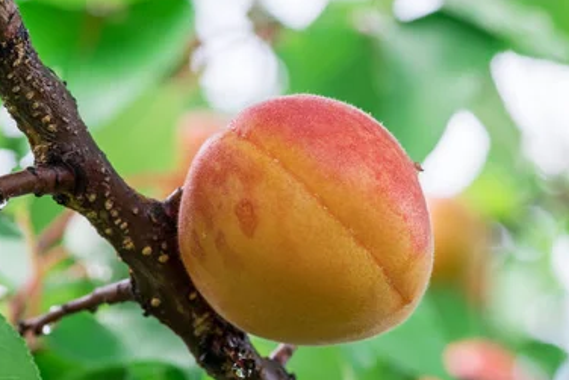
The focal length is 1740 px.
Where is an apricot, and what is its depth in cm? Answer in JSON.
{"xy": [306, 223], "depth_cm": 32.5}
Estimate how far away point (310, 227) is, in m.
0.325
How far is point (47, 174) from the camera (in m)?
0.318
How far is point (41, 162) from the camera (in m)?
0.323
